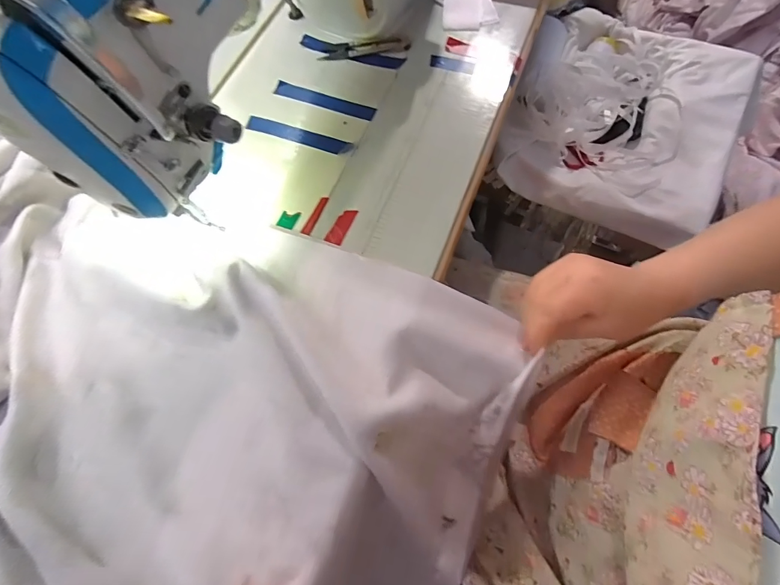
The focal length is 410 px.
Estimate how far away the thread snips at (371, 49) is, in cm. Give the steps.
Opposite edges: (322, 55), (411, 43)
Real size: about 10.1 cm
Size in pixels = sqrt((411 - 322)^2 + (55 - 43)^2) = 90 px
Depth = focal length * real size / size in pixels = 410 * 10.1 / 90 = 46.0 cm
